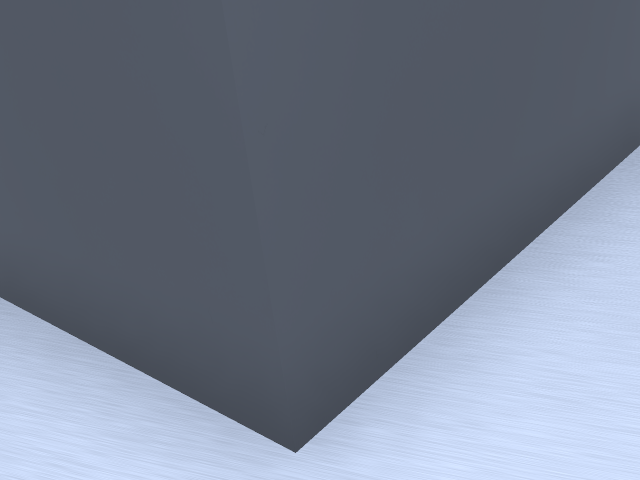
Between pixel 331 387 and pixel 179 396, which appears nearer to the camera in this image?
pixel 331 387

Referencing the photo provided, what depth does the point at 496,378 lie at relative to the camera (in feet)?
0.788

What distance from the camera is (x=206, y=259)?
0.209m

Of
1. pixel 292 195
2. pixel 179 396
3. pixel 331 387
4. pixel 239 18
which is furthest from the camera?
pixel 179 396

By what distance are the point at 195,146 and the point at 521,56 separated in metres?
0.133

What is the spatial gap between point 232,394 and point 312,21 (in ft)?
0.356

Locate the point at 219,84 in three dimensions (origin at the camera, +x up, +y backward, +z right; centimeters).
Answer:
(3.5, -17.6, -2.2)

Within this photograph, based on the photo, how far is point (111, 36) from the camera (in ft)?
0.638

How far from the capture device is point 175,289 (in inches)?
8.90

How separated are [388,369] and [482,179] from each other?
0.238 ft

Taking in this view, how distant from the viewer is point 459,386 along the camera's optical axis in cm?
23.9

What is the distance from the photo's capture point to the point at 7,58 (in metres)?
0.233

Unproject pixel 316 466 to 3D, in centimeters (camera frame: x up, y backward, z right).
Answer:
(-6.2, -21.6, -0.1)

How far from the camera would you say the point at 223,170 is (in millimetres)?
188

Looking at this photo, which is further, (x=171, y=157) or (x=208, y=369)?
(x=208, y=369)

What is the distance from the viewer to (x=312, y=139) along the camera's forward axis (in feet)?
0.643

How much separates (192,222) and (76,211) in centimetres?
5.8

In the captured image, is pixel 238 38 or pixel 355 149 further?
pixel 355 149

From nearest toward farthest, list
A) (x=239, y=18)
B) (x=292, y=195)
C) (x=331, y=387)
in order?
(x=239, y=18) → (x=292, y=195) → (x=331, y=387)

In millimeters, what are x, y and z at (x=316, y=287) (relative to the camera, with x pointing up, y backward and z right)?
(-13, -211, -1)

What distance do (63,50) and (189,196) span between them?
5.4 centimetres

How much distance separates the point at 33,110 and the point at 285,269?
9.7 cm

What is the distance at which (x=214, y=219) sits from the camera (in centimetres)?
19.9
